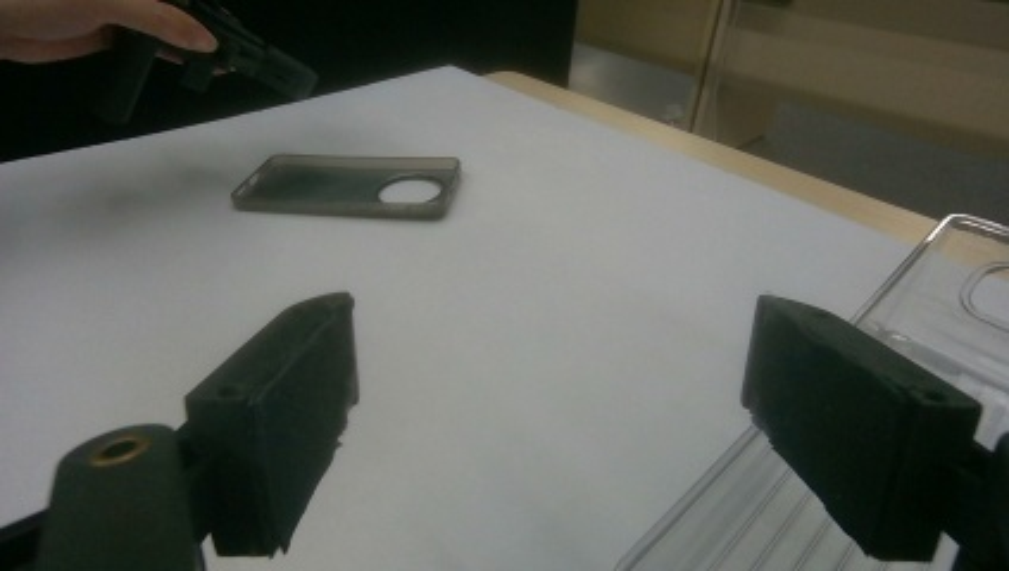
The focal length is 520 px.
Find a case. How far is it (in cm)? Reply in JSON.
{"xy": [348, 189], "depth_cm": 40.5}
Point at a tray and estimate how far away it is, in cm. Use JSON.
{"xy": [953, 358], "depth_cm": 27.0}
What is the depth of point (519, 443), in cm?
23.3
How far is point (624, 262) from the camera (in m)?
0.337
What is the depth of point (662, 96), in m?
2.538
